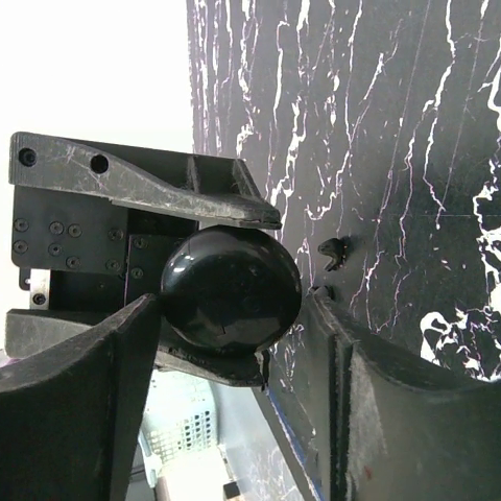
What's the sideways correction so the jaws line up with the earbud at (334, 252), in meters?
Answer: Right by 0.066 meters.
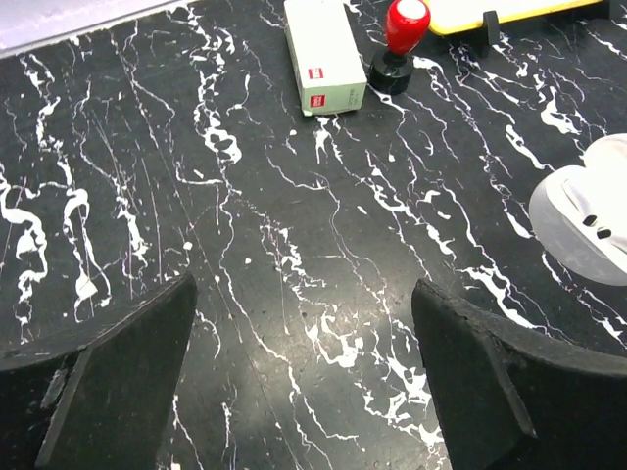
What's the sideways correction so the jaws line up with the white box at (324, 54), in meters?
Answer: Right by 0.016 meters.
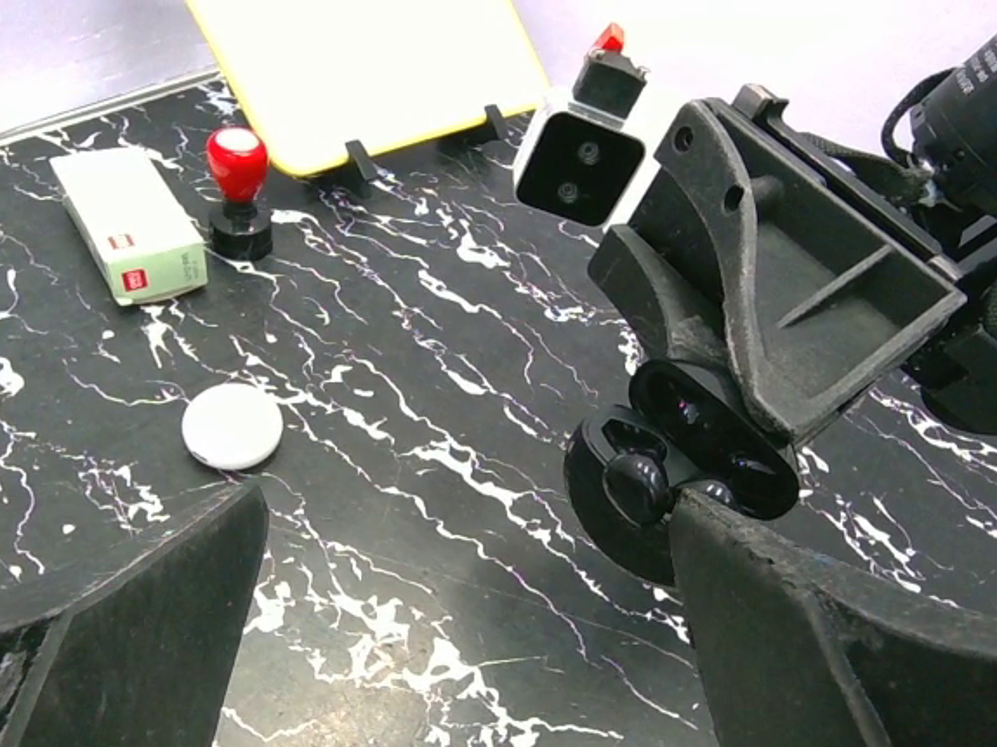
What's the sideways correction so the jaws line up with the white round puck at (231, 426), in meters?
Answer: Left by 0.122 meters.
